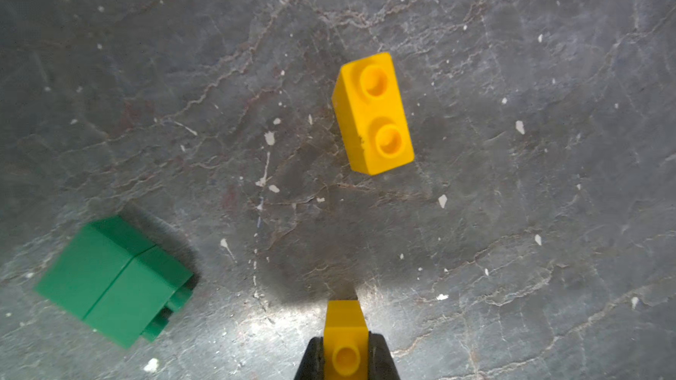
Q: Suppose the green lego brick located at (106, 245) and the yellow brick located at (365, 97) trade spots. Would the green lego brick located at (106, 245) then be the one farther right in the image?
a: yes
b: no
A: a: yes
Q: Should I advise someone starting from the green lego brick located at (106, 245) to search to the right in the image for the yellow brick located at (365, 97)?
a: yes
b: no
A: a: yes
